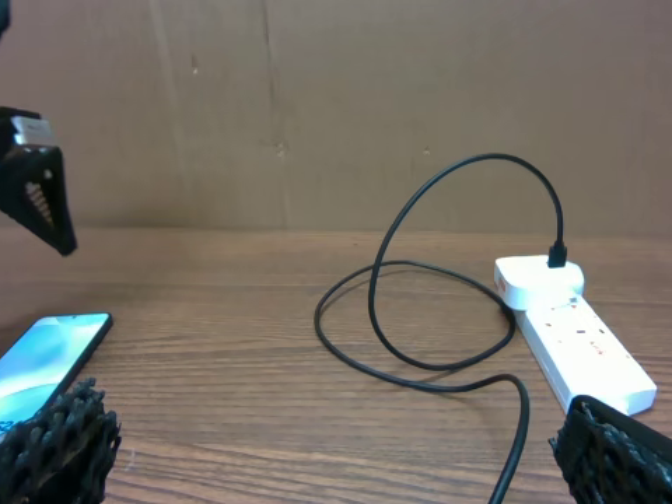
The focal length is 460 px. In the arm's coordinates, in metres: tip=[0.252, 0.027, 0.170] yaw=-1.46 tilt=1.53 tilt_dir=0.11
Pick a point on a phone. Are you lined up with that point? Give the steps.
Phone: at (35, 370)
Spot straight below the gripper: below the image
Error right in the image: about -0.268 m
Error up in the image: about 0.222 m
Image right, in the arm's axes = (cos(yaw), sin(yaw)) = (cos(-1.46), sin(-1.46)) = (0.111, -0.994)
Image up, in the arm's axes = (-sin(yaw), cos(yaw)) = (0.994, 0.111)
Move = error right * image right + error up * image up = -0.268 * (0.111, -0.994) + 0.222 * (0.994, 0.111) = (0.191, 0.291) m
Target = tip + move = (0.252, 0.027) + (0.191, 0.291) = (0.443, 0.318) m
Distance to move = sqrt(0.191^2 + 0.291^2) = 0.348 m
Lined up (within 0.02 m)? 0.348 >= 0.02, so no
